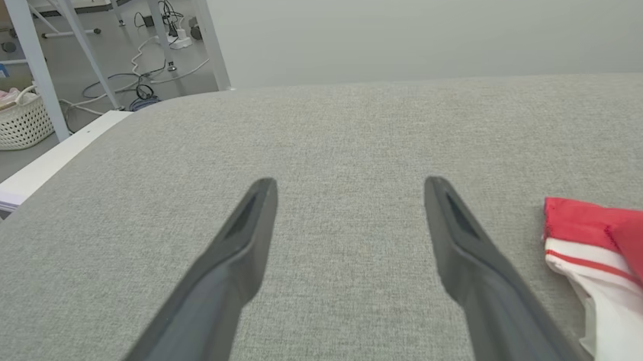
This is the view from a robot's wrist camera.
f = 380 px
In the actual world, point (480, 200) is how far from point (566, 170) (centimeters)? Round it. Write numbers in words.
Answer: Seven centimetres
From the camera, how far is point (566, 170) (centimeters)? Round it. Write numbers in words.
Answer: Twenty-six centimetres
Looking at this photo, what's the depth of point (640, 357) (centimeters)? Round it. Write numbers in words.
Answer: Sixteen centimetres
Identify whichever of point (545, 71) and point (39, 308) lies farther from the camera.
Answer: Point (545, 71)
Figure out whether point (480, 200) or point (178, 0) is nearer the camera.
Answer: Point (480, 200)
